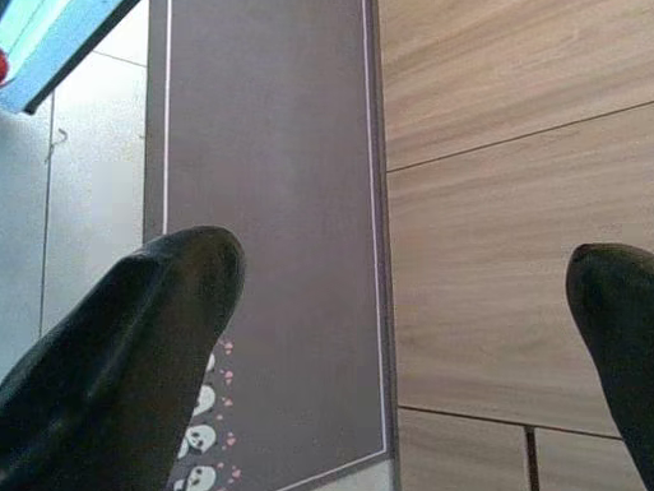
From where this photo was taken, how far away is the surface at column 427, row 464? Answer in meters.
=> 0.910 m.
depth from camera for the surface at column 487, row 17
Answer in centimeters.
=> Looks like 85.7 cm.
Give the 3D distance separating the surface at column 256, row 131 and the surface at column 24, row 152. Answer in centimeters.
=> Roughly 33.3 cm in a straight line.
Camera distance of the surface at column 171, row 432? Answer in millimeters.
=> 76 mm, roughly.
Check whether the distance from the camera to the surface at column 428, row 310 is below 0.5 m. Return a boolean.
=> false
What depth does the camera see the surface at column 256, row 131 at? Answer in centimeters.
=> It's roughly 84.4 cm from the lens.
